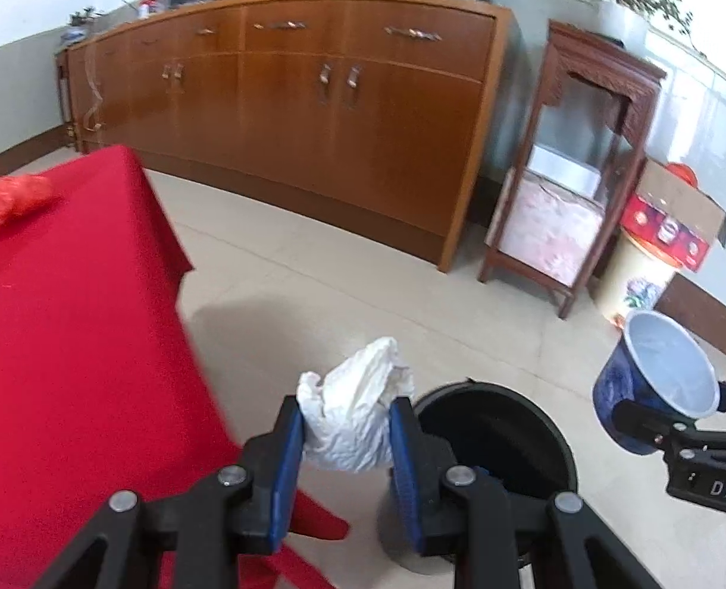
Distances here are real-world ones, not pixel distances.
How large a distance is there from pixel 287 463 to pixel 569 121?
53.29 inches

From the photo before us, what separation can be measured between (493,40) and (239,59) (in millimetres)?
799

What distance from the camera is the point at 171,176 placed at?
1.462 metres

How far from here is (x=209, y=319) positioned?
826 mm

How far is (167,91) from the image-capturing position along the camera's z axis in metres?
1.186

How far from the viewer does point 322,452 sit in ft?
0.364

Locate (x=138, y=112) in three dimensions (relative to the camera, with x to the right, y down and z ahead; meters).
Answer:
(-1.034, -0.880, 1.323)

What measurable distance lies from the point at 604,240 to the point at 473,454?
0.699 meters

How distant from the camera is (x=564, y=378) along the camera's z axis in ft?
2.693

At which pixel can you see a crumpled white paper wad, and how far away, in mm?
[353,409], 114 mm

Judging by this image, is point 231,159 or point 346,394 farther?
point 231,159

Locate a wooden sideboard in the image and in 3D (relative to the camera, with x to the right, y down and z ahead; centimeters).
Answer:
(308, 100), at (-15.7, -58.8, 98.2)

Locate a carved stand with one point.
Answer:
(642,80)

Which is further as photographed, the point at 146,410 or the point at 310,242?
the point at 310,242

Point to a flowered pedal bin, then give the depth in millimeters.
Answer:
(635, 279), 922 millimeters

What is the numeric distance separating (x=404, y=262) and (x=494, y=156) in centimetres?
56.8

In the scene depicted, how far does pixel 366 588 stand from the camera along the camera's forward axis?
0.422m

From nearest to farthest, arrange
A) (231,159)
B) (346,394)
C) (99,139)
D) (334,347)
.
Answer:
(346,394) → (334,347) → (231,159) → (99,139)

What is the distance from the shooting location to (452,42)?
71.8 centimetres

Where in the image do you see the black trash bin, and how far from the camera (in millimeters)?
(498, 445), 491 millimeters

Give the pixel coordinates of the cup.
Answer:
[659, 380]

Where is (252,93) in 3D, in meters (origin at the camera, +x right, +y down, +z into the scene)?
(-0.356, -0.678, 1.042)

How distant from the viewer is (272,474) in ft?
0.249
